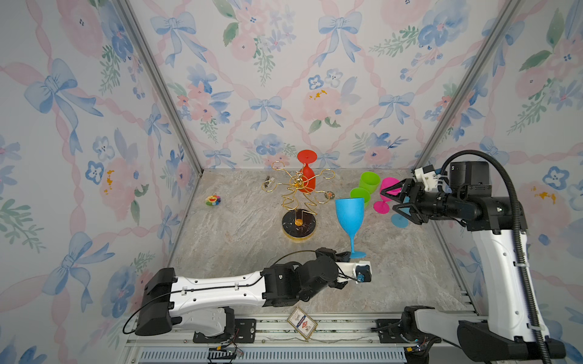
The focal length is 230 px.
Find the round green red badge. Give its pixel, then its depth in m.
(330, 195), 1.122 m
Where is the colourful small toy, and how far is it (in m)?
(213, 200), 1.085 m
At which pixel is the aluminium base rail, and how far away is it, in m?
(383, 335), 0.746 m
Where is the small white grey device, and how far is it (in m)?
(268, 179), 1.167 m
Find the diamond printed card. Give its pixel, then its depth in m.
(298, 318), 0.767 m
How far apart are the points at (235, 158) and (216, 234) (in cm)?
43.3
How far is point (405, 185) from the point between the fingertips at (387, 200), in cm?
9.4
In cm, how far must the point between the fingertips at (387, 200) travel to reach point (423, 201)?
11.1
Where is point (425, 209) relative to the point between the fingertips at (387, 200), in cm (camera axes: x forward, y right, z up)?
-10.3, 4.9, -2.0
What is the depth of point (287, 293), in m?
0.48
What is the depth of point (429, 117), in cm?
103.1
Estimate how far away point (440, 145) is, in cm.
108.6
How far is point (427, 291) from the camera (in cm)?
84.5
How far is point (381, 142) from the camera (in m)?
1.14
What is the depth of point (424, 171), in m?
0.61
